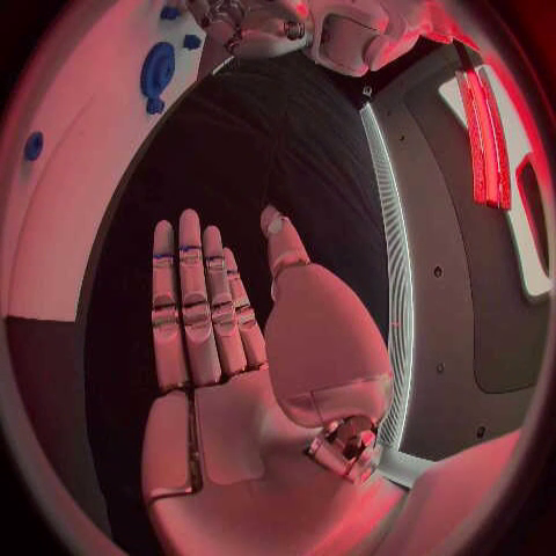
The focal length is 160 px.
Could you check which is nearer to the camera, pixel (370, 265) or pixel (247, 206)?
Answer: pixel (247, 206)
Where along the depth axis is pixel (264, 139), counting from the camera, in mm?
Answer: 693
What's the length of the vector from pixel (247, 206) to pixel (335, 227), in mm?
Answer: 546
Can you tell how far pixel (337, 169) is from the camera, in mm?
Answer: 993
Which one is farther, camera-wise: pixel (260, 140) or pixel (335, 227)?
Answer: pixel (335, 227)
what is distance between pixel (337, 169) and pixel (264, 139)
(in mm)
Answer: 606
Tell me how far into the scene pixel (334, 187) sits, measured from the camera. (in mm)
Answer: 928
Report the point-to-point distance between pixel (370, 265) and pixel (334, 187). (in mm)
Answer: 521
